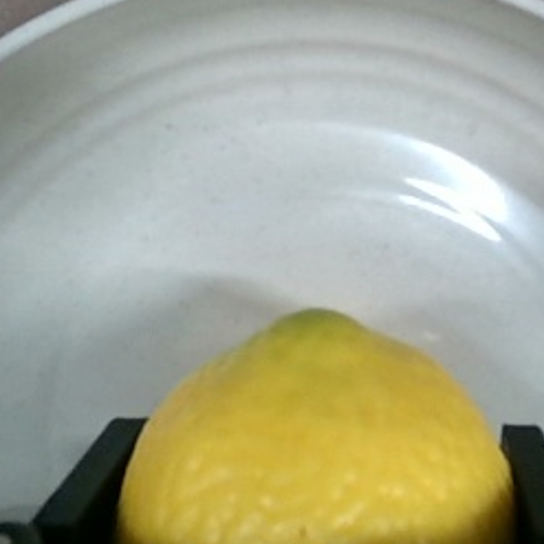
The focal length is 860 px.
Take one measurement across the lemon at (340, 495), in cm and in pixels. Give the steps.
Actual size ≈ 5.8 cm
Opposite edges: (120, 495), (514, 495)
Size in pixels = 514 - 120 = 394 px
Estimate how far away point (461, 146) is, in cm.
15.8
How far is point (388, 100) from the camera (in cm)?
15.4
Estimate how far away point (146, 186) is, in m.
0.151
